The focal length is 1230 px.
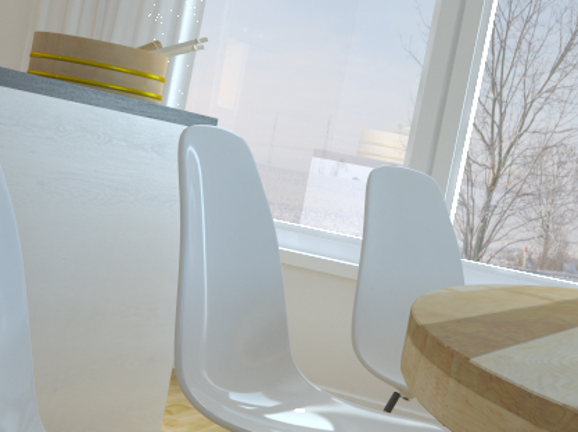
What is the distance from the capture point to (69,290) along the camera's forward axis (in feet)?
9.82

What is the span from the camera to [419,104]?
4.47 metres

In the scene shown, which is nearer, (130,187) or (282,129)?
(130,187)

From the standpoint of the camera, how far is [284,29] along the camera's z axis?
15.4 feet

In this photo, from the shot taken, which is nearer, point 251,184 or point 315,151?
point 251,184

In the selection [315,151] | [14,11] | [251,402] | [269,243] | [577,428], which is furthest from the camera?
[14,11]

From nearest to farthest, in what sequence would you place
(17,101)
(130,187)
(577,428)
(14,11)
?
(577,428) → (17,101) → (130,187) → (14,11)

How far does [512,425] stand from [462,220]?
11.4ft

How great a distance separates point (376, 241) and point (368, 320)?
6.9 inches

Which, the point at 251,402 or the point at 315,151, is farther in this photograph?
the point at 315,151

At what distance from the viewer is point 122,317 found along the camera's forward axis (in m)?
3.25

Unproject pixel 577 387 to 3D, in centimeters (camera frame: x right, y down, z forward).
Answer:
(24, 14, 102)

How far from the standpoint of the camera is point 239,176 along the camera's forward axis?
2.10 meters

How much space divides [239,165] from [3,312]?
873 millimetres

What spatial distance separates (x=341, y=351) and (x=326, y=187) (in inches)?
24.3

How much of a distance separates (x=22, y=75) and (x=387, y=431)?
1.18 meters

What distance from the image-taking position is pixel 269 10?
15.5 feet

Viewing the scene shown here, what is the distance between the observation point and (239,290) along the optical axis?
208 cm

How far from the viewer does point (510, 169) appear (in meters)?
4.35

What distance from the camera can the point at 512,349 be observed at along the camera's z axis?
1198mm

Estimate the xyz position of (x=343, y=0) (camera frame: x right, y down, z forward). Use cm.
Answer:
(20, -80, 461)

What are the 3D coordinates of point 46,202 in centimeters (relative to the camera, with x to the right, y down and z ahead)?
(-56, -3, 283)

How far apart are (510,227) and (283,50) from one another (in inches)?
43.5
